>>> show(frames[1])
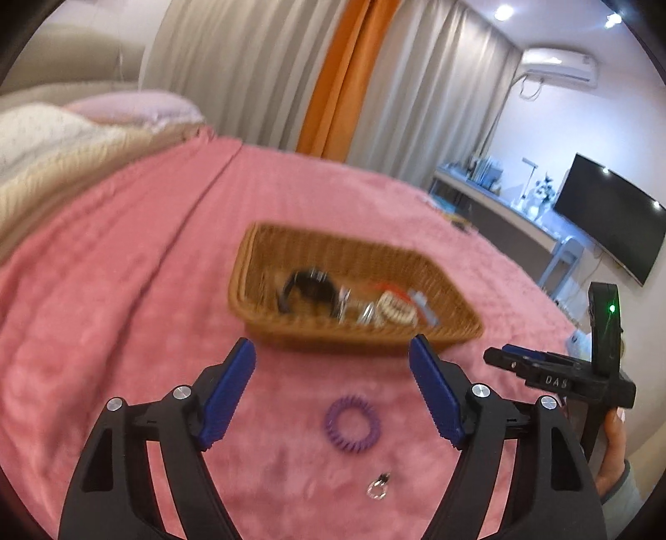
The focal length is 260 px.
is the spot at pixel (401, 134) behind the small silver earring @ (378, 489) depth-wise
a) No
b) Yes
b)
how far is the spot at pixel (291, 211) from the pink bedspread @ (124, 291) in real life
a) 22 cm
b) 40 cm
b)
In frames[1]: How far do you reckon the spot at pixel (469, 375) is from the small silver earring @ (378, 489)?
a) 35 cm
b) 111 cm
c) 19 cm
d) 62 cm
c)
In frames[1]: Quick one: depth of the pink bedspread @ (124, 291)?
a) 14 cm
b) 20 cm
b)
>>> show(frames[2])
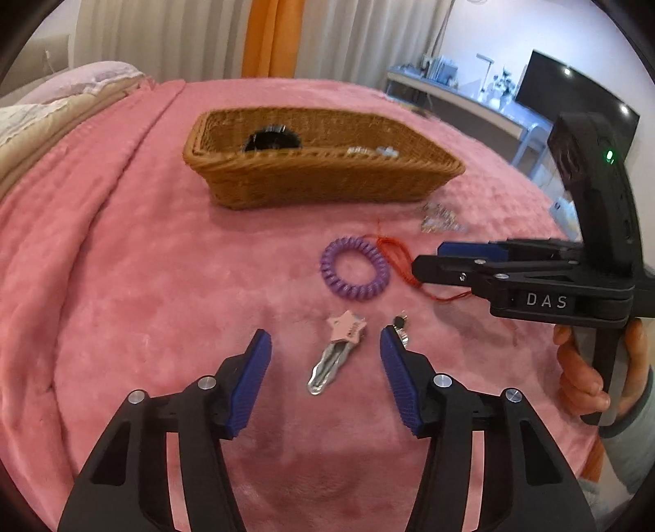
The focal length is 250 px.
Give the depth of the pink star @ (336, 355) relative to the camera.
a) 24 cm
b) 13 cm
b)
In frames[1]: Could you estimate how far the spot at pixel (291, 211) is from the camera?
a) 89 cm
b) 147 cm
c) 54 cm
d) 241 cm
c)
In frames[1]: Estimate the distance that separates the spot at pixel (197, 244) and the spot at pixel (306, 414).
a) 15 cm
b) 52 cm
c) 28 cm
c)
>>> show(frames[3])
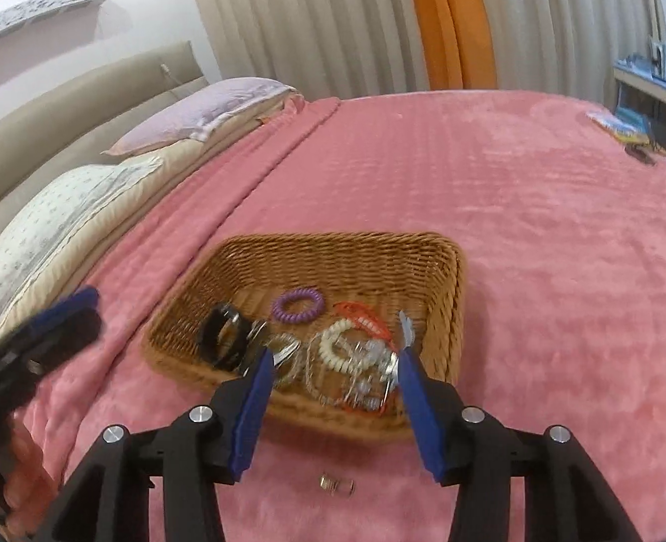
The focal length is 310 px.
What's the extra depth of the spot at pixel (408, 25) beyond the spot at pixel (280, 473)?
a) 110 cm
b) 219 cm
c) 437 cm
a)
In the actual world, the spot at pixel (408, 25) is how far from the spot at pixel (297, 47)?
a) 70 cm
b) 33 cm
a)
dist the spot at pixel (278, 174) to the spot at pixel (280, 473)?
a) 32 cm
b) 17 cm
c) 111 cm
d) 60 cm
d)
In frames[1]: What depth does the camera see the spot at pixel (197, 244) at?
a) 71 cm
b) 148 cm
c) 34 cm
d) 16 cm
c)
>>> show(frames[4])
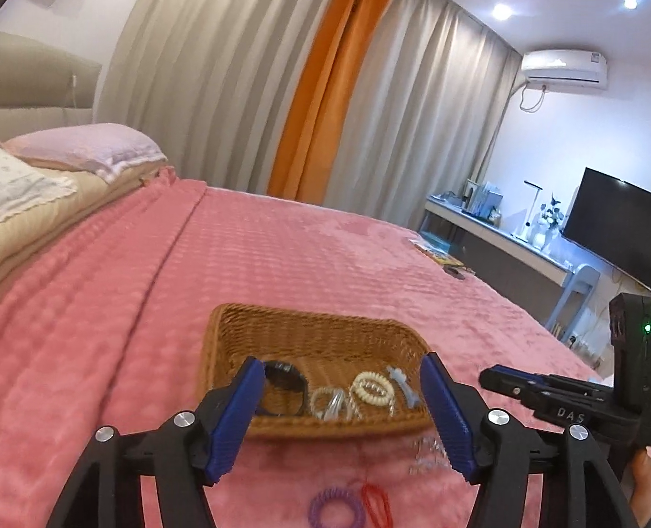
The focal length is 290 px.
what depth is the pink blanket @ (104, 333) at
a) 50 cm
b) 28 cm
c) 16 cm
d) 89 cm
b)
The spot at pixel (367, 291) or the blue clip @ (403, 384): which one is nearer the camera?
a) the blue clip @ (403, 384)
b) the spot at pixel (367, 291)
a)
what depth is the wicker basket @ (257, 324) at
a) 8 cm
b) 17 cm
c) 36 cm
c)
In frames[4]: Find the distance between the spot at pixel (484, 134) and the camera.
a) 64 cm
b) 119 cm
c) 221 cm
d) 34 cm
c)
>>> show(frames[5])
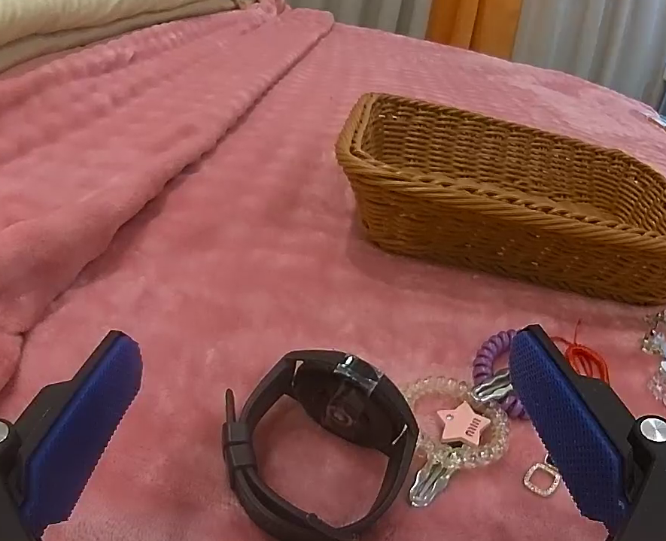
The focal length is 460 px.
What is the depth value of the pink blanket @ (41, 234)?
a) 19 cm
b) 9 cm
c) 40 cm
a)
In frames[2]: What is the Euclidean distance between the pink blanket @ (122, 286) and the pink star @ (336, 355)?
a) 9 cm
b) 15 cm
b)
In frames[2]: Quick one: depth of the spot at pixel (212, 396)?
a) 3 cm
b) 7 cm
b)
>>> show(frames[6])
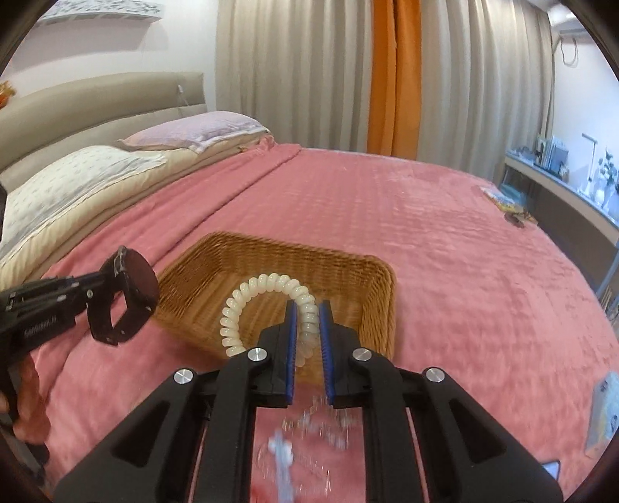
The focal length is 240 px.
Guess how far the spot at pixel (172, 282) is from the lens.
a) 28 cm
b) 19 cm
a)
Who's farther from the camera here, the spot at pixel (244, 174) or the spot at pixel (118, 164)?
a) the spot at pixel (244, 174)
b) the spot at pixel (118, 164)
a)
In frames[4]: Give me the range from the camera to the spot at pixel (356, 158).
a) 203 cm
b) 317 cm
a)
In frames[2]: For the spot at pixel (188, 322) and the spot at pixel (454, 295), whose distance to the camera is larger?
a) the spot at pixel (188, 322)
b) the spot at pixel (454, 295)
b)
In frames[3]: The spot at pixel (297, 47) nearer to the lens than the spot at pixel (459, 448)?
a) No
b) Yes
a)
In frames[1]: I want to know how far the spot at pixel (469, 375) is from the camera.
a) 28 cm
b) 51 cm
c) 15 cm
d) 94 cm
a)
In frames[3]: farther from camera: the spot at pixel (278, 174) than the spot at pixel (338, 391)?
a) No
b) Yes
b)
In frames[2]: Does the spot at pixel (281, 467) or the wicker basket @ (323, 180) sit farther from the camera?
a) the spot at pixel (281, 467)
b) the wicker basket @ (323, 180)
b)
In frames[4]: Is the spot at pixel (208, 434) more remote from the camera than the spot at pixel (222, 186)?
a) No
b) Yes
a)
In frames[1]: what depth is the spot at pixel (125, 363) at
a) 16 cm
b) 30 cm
a)
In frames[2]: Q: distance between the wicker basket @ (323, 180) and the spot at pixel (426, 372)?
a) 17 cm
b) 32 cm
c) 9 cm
a)
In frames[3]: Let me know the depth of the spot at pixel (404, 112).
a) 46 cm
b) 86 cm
b)
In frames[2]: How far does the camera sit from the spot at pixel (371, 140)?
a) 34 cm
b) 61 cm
a)
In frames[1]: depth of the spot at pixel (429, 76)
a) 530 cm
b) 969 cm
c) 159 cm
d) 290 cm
c)
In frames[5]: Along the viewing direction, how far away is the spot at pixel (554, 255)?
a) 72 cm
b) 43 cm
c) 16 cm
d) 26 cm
d)
